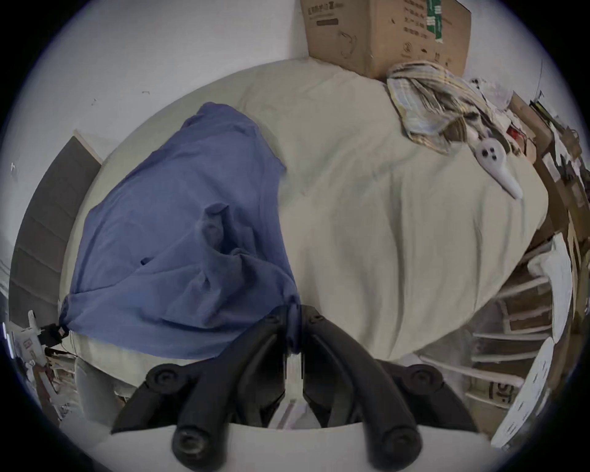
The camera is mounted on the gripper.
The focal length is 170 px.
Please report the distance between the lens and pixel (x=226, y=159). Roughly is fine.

From the lens, pixel (x=226, y=159) is about 22 centimeters away.

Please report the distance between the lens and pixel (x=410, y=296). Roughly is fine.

From the lens, pixel (x=410, y=296) is about 13 centimeters away.

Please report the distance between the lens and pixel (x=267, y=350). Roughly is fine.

From the lens, pixel (x=267, y=350) is about 6 centimeters away.

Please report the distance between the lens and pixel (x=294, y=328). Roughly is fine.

From the lens, pixel (x=294, y=328) is about 9 centimeters away.

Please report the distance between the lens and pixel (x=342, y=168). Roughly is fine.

From the lens, pixel (x=342, y=168) is about 20 centimeters away.

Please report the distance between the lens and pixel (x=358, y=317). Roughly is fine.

From the lens, pixel (x=358, y=317) is about 13 centimeters away.

